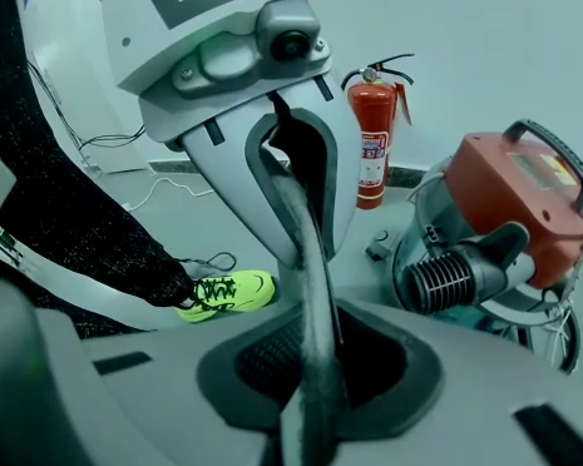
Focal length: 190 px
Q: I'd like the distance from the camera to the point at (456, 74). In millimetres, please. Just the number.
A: 269
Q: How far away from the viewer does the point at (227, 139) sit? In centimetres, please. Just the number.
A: 10.1
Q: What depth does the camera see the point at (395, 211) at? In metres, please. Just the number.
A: 0.619
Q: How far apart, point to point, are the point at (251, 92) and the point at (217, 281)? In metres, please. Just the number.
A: 0.502
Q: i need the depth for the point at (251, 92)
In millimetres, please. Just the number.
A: 94
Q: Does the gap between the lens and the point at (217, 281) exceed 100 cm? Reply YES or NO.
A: NO
